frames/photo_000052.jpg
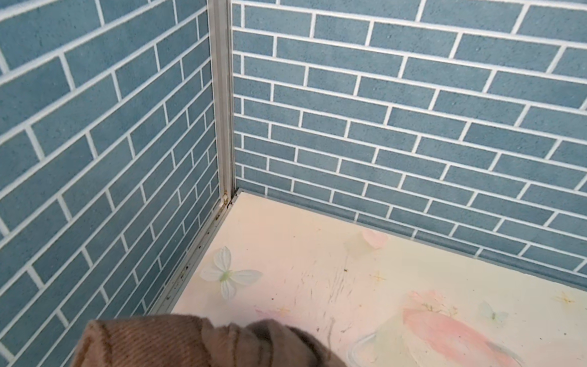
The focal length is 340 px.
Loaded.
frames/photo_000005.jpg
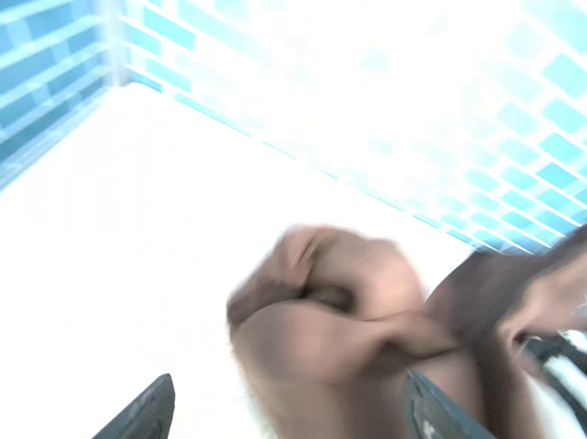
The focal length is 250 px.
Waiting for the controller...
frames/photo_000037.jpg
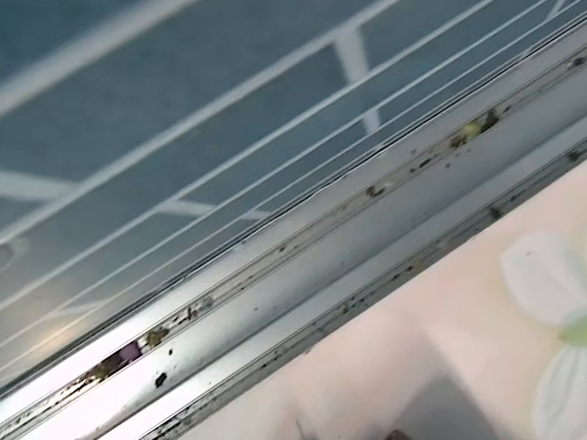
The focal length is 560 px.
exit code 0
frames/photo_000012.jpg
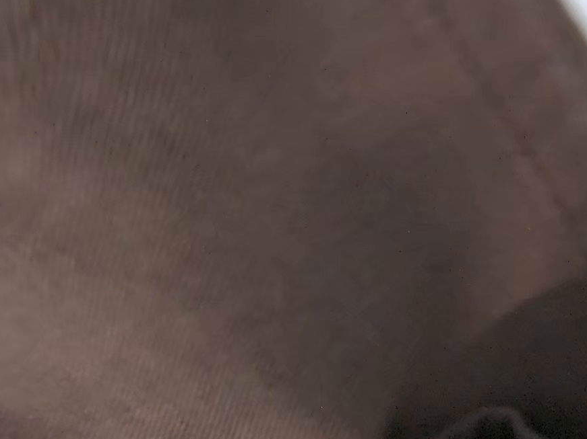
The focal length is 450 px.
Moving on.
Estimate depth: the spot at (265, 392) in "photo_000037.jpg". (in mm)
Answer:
Roughly 256 mm
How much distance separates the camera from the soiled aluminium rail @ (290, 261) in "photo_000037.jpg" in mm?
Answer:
Roughly 293 mm
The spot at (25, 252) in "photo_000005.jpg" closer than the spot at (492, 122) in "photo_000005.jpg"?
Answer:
Yes
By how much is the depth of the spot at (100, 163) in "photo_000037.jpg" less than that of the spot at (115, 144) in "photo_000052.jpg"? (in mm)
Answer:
278 mm
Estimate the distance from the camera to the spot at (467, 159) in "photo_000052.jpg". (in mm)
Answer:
Roughly 635 mm
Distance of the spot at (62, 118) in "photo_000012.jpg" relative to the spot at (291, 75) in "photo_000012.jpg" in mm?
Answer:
Roughly 42 mm
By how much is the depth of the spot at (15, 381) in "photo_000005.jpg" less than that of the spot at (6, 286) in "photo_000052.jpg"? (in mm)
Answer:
64 mm
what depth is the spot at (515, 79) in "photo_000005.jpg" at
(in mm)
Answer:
Roughly 465 mm
